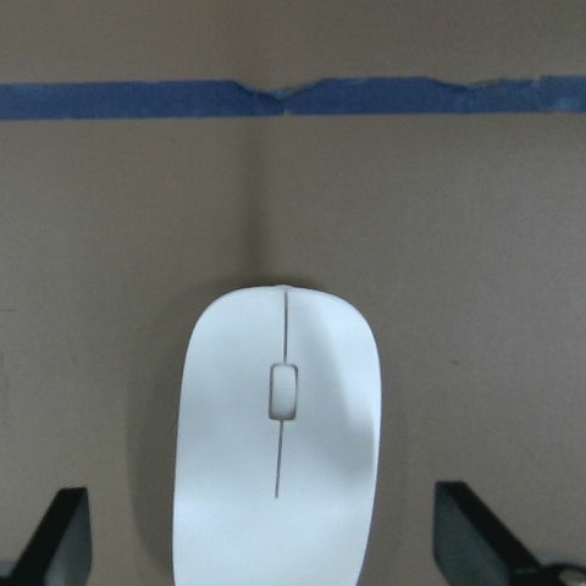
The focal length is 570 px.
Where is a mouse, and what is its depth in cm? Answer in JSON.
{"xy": [280, 405], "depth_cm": 16.8}
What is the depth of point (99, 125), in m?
0.16
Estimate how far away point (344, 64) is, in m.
0.16
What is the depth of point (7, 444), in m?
0.19
